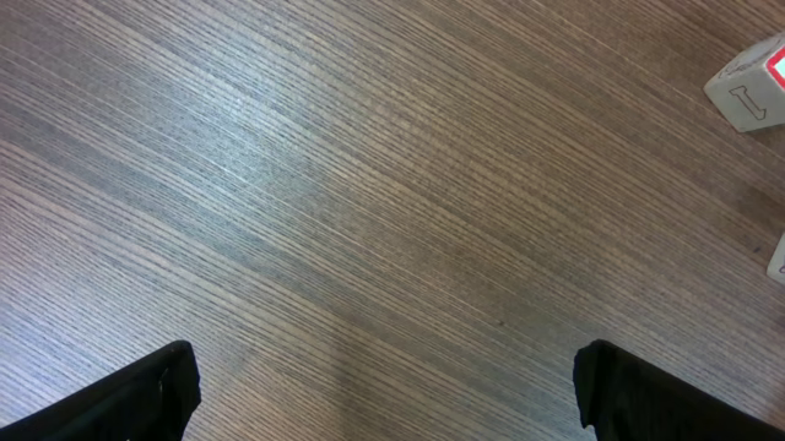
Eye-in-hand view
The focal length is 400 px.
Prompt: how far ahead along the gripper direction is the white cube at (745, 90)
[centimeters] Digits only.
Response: 11.4

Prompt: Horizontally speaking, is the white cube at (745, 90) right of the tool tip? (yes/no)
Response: yes

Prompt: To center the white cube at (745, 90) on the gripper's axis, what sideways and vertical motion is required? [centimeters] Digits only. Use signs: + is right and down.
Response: (15.8, -4.8)

